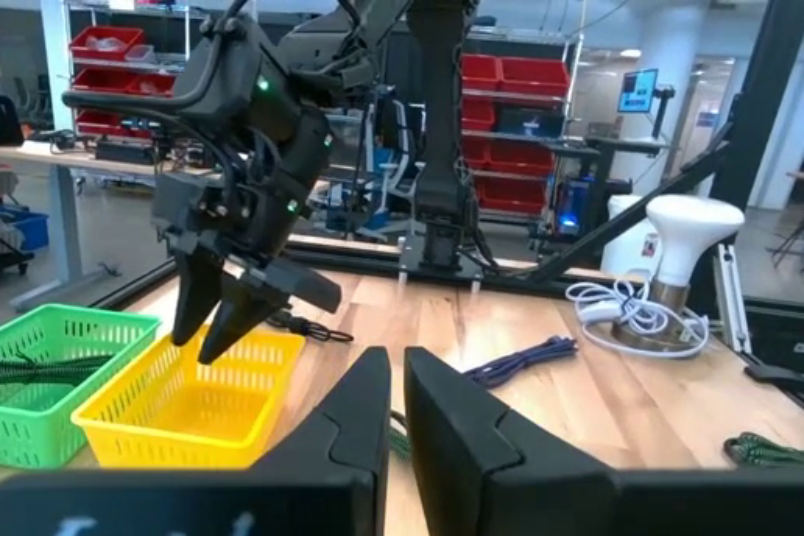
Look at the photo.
Measured from the fingertips, the yellow basket at (181, 413) is 357 millimeters away.
The separation between the fingertips and the green basket at (3, 426) measures 320 millimeters.
